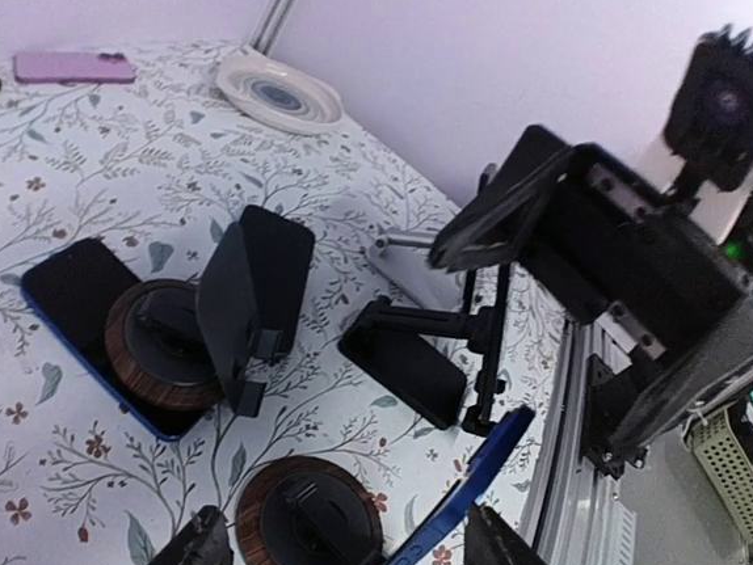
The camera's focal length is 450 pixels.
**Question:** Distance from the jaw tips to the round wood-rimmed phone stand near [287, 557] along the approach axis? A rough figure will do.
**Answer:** 0.07 m

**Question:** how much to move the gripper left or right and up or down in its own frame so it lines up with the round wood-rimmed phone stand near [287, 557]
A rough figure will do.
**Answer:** Left: 0.03 m, then down: 0.13 m

